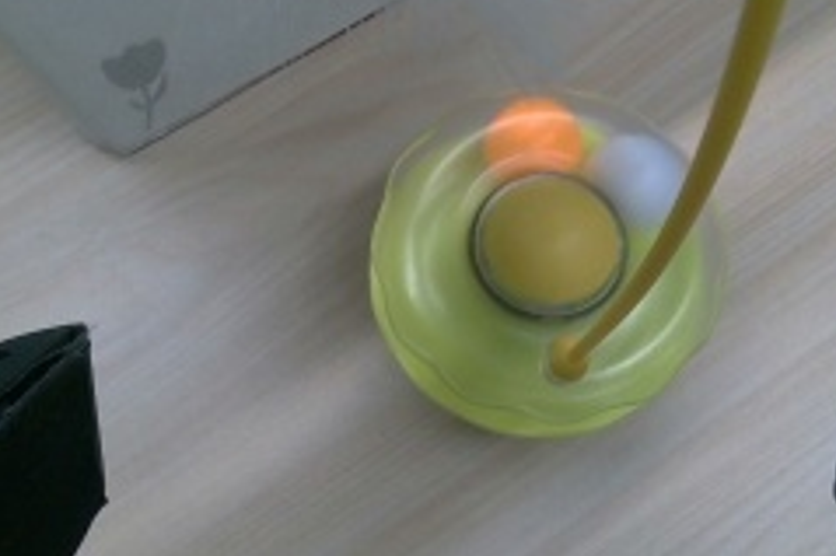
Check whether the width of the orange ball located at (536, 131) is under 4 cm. Yep
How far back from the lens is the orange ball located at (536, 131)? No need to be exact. 18 cm
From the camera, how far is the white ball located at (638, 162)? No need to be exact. 18 cm
